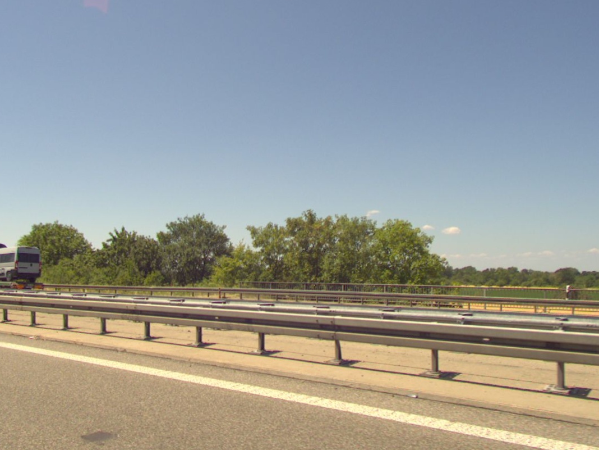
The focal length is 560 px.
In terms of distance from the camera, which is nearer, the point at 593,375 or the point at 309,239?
the point at 593,375

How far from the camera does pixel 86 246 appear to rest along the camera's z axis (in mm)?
61650

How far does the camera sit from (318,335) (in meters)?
7.50

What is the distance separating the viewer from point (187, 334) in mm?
10511

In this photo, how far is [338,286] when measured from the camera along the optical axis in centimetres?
3335

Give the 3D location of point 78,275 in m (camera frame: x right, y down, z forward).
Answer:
(-21.37, 4.72, 51.75)

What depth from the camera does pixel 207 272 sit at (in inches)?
1785

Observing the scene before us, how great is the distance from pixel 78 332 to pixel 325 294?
64.9ft

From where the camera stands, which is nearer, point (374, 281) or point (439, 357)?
point (439, 357)

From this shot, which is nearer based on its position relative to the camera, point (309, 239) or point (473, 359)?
point (473, 359)

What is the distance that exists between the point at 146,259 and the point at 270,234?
530 inches

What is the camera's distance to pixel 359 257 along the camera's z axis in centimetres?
3516

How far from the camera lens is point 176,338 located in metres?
9.98

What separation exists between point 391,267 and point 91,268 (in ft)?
99.6

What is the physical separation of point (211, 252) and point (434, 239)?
804 inches

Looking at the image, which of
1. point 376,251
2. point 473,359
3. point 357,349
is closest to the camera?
point 473,359

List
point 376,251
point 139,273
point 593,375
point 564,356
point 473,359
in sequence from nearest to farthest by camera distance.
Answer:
point 564,356, point 593,375, point 473,359, point 376,251, point 139,273

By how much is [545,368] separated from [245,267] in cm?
3430

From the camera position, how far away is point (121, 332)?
10.9m

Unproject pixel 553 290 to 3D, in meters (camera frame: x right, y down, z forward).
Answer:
(10.57, 2.74, 25.30)

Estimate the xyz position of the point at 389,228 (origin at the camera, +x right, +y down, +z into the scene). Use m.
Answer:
(5.48, 0.25, 35.92)

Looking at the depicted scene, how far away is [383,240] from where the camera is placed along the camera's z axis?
32.4 metres

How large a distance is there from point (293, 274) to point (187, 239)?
16.5 m
